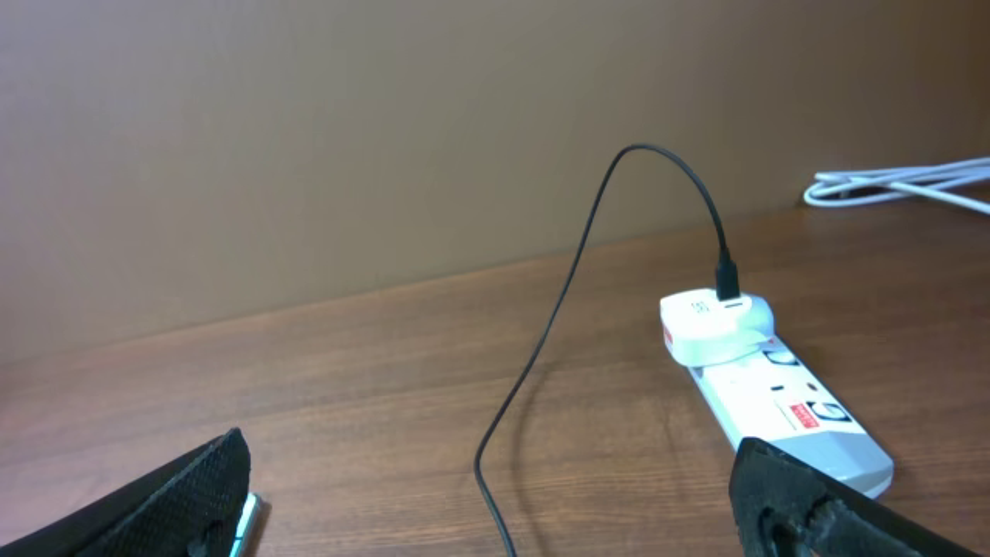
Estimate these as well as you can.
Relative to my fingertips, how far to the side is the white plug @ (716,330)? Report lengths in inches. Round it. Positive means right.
6
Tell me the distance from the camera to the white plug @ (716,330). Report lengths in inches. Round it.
13
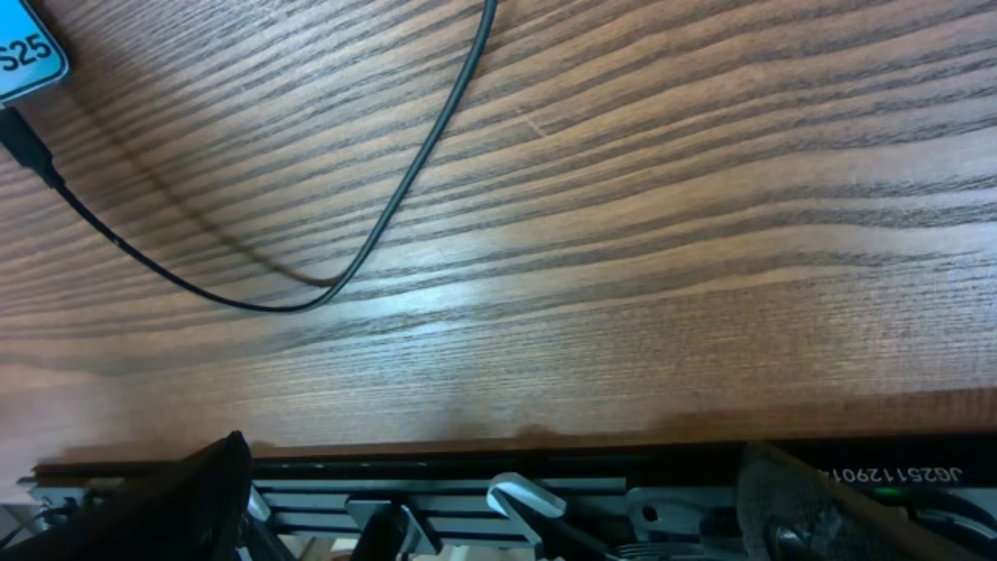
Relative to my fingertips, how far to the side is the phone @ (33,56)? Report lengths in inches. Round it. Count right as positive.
-7
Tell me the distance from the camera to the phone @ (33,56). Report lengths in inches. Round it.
8
